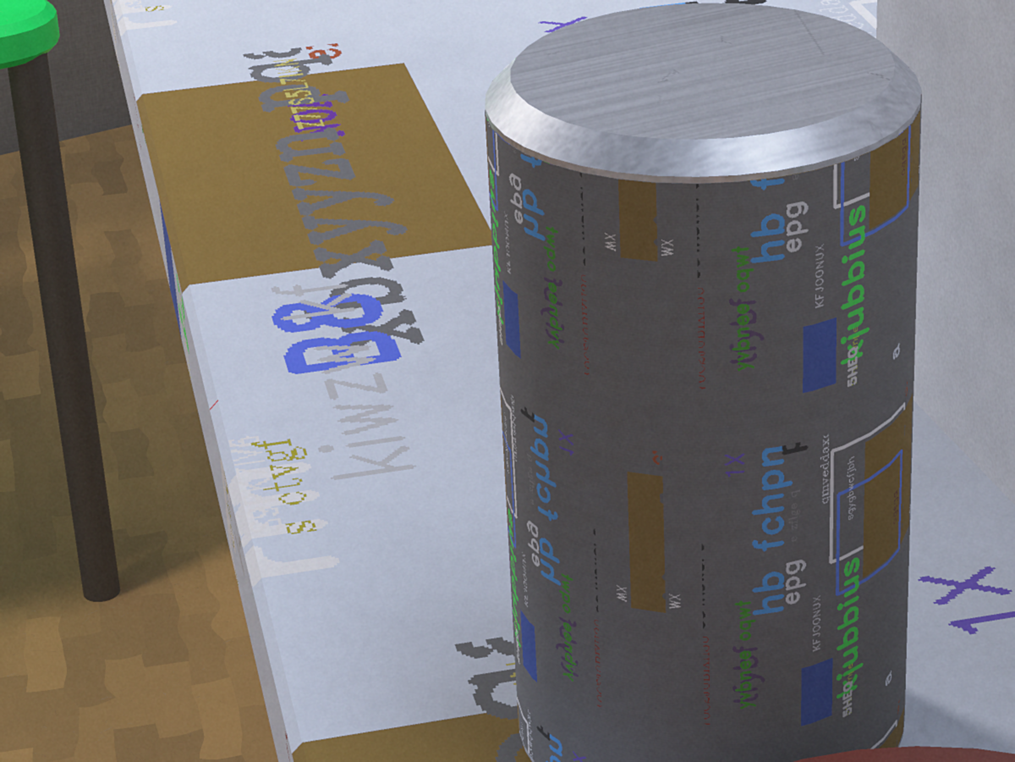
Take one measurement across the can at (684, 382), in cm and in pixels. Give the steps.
Physical span ≈ 6.4 cm
Edge pixels: (500, 382), (913, 382)
Span in pixels = 913 - 500 = 413 px
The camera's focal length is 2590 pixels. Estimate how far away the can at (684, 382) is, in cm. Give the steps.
Distance = focal length * physical span / span in pixels = 2590 * 6.4 / 413 = 40.1 cm
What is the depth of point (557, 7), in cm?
78.7
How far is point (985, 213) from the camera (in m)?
0.501
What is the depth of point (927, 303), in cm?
53.6
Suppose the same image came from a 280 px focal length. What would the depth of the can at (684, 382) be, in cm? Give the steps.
Distance = focal length * physical span / span in pixels = 280 * 6.4 / 413 = 4.3 cm
